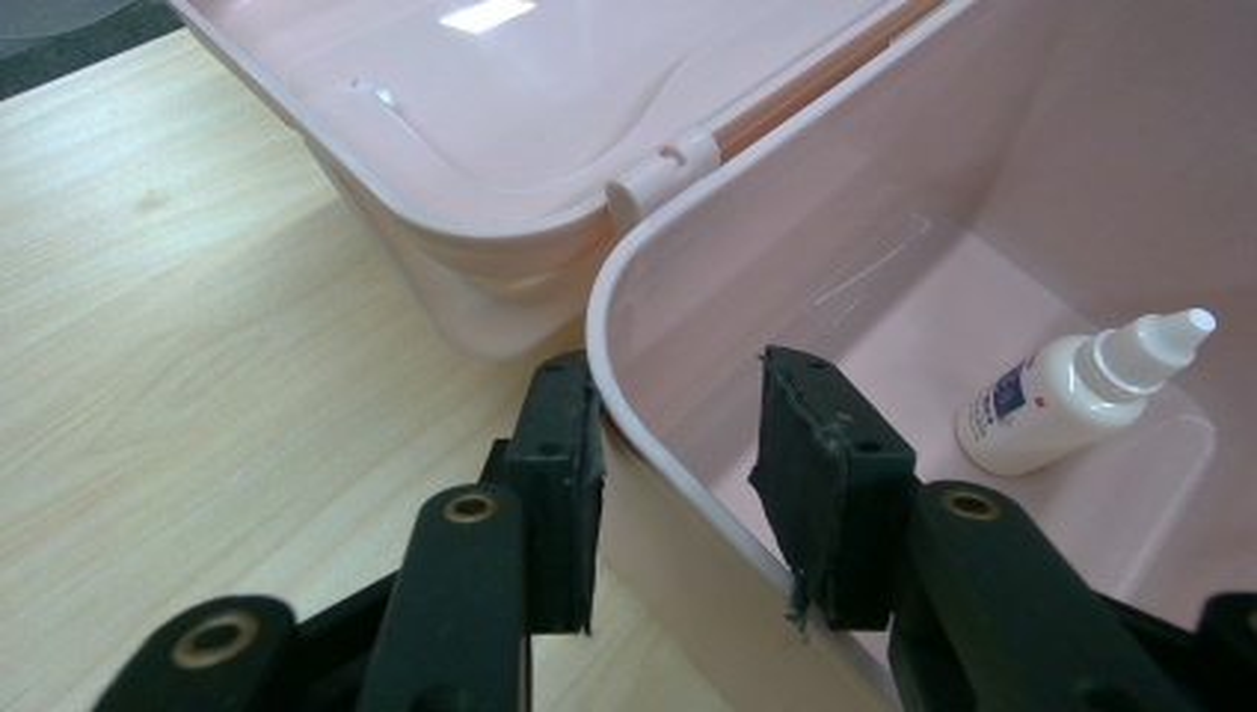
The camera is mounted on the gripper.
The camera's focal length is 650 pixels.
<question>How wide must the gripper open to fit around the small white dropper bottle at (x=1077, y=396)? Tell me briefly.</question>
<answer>That'd be about 3.0 cm.</answer>
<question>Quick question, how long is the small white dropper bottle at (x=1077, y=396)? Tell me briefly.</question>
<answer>8.2 cm end to end.</answer>
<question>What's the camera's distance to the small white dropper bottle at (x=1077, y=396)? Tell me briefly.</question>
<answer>It's roughly 18.1 cm from the lens.</answer>
